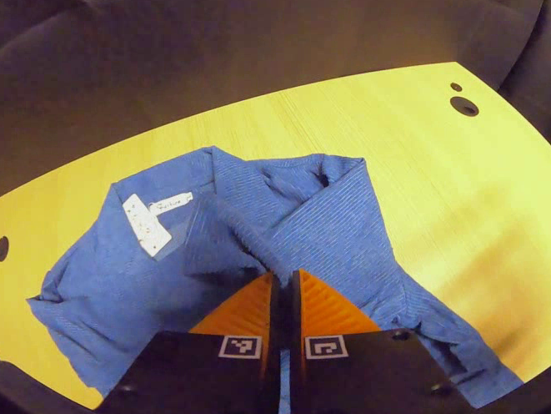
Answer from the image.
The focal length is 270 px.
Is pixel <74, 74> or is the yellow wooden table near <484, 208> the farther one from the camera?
yellow wooden table near <484, 208>
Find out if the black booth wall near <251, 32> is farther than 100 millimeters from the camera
yes
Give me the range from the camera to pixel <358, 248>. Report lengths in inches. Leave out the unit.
8.7
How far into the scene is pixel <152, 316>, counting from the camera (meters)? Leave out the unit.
0.216
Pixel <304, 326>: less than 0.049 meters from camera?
no
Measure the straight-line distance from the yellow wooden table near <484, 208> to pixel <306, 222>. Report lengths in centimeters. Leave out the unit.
22.8
